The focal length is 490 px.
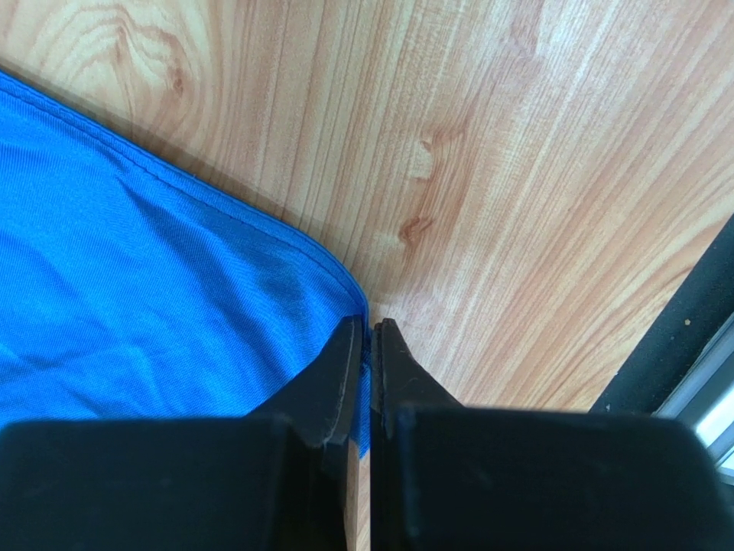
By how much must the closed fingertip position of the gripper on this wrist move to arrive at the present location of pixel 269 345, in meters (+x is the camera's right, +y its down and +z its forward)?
(-0.032, 0.007, 0.017)

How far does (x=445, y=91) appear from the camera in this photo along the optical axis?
5.01 inches

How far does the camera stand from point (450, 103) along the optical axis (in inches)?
5.06

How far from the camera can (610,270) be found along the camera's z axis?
0.494 feet

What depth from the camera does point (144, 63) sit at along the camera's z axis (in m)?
0.13

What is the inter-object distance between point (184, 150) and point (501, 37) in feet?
0.29

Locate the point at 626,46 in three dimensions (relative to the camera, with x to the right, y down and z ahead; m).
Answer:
(0.064, -0.056, 0.120)

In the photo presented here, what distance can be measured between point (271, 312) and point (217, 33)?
8.2 centimetres

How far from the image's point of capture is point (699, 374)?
185 mm

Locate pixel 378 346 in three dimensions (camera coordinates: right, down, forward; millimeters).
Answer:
(3, 17, 120)

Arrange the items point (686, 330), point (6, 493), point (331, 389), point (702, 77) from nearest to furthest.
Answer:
1. point (6, 493)
2. point (331, 389)
3. point (702, 77)
4. point (686, 330)

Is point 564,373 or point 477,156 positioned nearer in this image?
point 477,156

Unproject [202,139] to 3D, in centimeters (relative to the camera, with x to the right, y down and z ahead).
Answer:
(-4.6, -3.8, 13.7)

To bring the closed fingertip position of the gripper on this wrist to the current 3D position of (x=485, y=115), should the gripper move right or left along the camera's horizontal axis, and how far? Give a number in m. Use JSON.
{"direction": "right", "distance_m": 0.033}

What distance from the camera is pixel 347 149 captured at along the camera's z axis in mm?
136

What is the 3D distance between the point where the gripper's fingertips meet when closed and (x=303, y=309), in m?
0.02

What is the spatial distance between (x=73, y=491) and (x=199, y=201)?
0.12m

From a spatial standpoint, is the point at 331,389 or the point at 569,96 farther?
the point at 569,96

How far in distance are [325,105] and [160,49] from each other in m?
0.04

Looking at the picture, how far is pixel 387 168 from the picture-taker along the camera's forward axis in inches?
5.44

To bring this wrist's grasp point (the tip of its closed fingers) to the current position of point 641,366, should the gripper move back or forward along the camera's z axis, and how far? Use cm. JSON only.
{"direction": "forward", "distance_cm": 4.0}

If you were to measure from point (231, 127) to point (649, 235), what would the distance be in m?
0.12

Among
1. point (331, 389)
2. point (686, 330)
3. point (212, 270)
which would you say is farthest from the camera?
point (686, 330)

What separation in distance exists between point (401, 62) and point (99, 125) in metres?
0.08

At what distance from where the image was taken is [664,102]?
12.5 cm

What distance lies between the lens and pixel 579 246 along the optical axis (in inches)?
5.79

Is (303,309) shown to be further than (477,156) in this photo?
Yes
